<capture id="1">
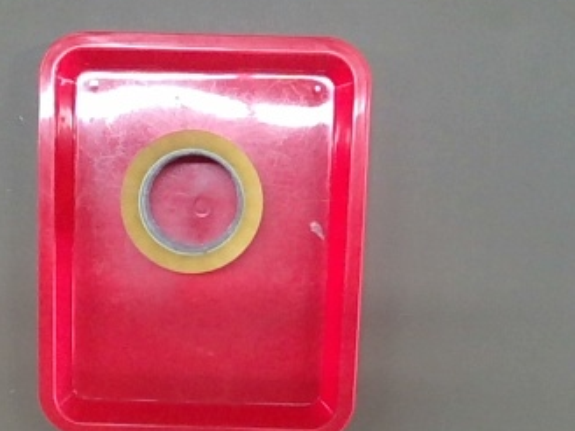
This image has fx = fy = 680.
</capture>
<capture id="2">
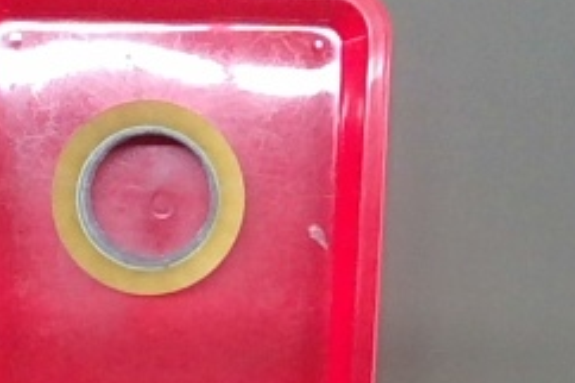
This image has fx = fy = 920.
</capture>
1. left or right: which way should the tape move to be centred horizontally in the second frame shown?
right
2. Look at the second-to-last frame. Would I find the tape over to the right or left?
left
